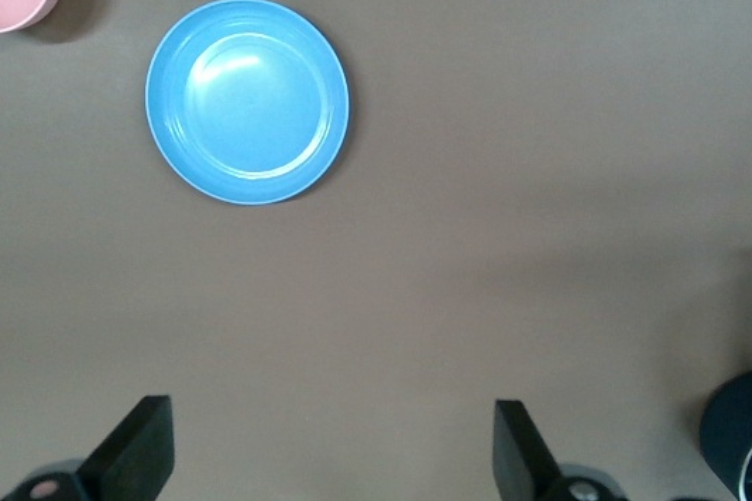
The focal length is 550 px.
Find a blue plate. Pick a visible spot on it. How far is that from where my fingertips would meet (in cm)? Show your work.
Where the fingertips would meet: at (338, 412), depth: about 16.4 cm
Blue plate: at (247, 92), depth: about 54.8 cm
Ahead = object depth - fingertip depth = 54.8 - 16.4 = 38.4 cm
Right of the fingertips: about -11.7 cm
Down from the fingertips: about -18.2 cm
Straight-line distance = sqrt(ahead^2 + right^2 + down^2) = sqrt(38.4^2 + (-11.7)^2 + (-18.2)^2) = 44.1 cm
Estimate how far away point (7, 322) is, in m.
0.61
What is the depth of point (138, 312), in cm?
60.7
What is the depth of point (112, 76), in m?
0.55
